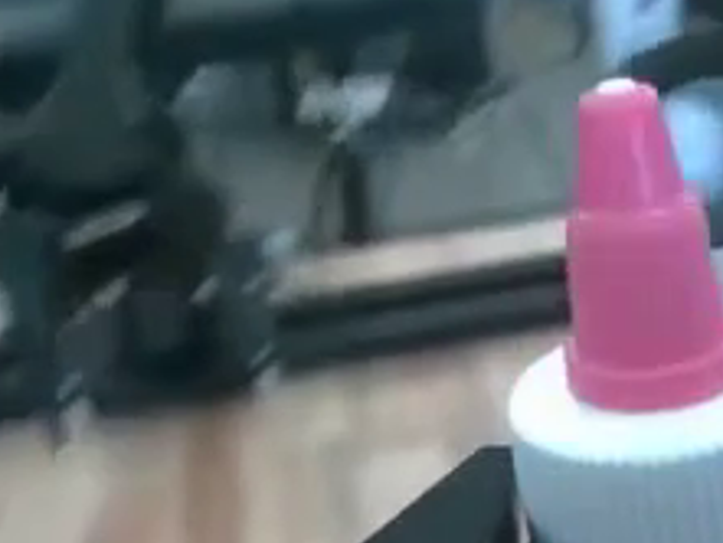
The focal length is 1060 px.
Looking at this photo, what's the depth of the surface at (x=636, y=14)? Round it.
426cm
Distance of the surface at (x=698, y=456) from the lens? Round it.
8cm
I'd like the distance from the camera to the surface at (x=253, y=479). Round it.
57cm
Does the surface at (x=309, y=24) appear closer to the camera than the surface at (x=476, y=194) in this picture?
Yes
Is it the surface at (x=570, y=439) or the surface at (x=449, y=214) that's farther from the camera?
The surface at (x=449, y=214)
